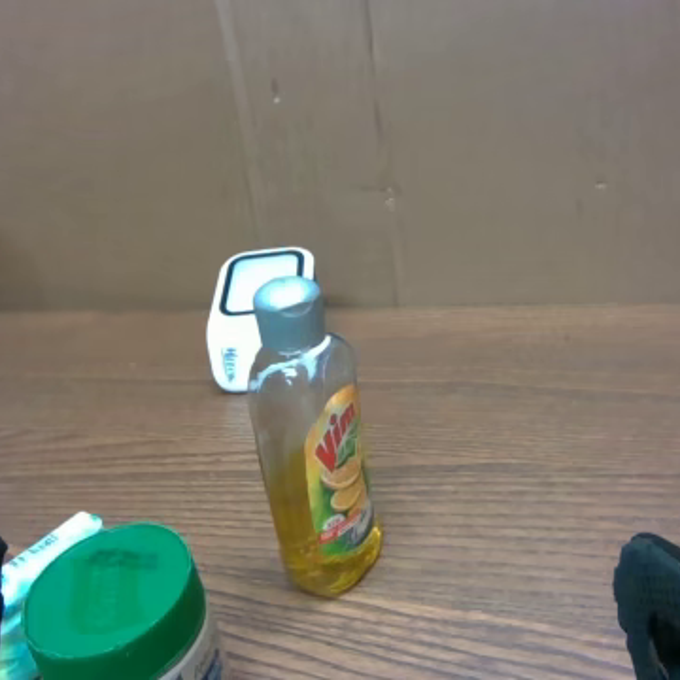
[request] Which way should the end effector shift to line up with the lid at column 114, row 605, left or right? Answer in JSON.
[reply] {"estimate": "left"}
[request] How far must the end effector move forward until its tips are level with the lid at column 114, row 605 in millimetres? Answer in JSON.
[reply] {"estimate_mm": 92}
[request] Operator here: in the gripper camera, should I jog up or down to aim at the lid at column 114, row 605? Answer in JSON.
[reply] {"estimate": "down"}
